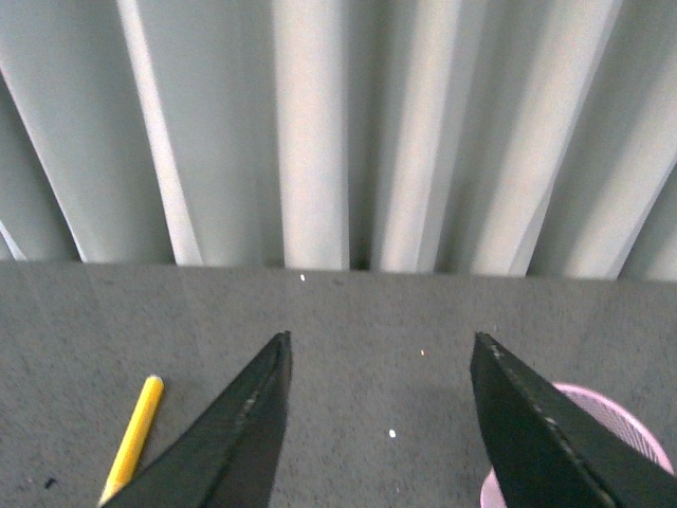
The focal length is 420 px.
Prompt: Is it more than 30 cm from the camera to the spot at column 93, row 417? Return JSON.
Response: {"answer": true}

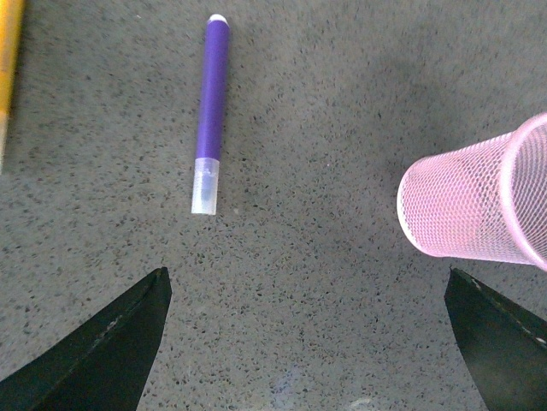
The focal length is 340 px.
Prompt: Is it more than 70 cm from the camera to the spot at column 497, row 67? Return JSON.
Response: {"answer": false}

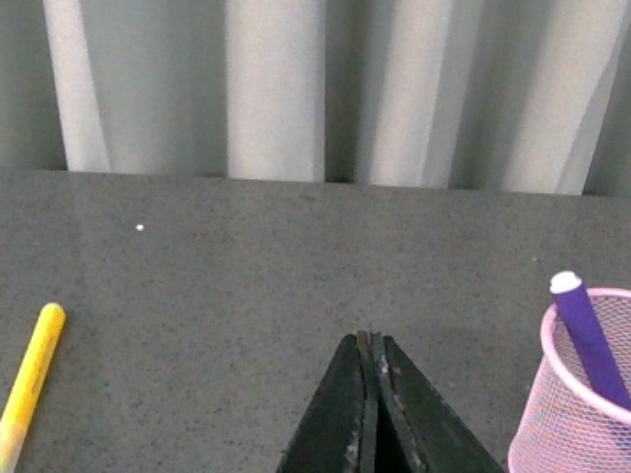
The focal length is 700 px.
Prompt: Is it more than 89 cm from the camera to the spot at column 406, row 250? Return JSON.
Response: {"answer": false}

